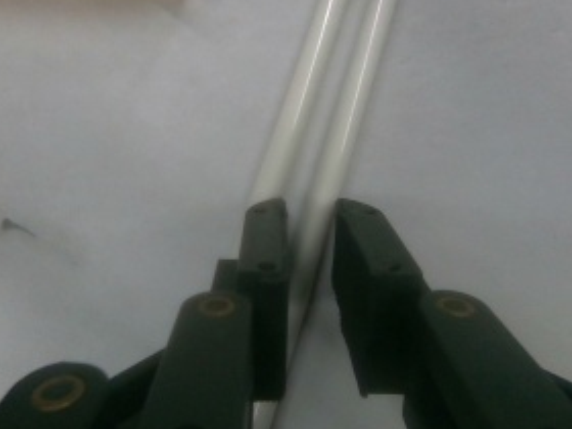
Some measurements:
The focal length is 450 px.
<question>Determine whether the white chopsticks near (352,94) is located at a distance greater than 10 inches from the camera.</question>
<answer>nope</answer>
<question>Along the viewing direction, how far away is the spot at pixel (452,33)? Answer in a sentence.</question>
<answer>The distance from the camera to the spot at pixel (452,33) comes out to 4.2 inches.</answer>
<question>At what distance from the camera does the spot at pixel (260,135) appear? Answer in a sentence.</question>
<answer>From where the picture was taken, the spot at pixel (260,135) is about 4.3 inches away.</answer>
